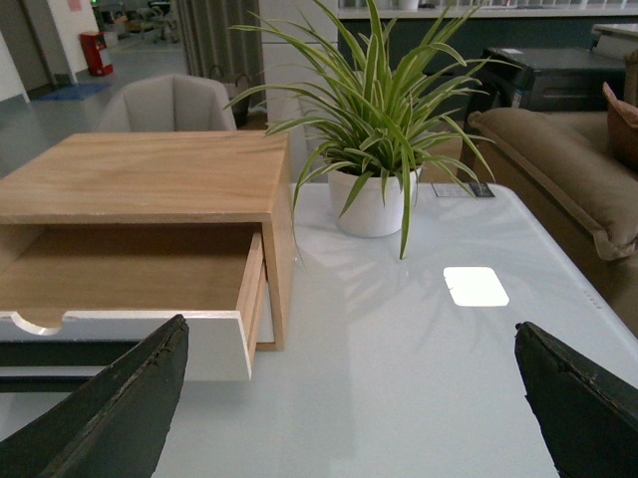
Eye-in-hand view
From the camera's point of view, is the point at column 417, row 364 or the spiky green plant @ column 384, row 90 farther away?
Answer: spiky green plant @ column 384, row 90
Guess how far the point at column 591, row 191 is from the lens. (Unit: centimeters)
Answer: 108.5
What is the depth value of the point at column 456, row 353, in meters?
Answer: 0.533
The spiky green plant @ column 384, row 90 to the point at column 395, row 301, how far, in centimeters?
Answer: 33.9
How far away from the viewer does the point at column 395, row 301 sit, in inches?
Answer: 24.4
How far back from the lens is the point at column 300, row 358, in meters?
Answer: 0.525
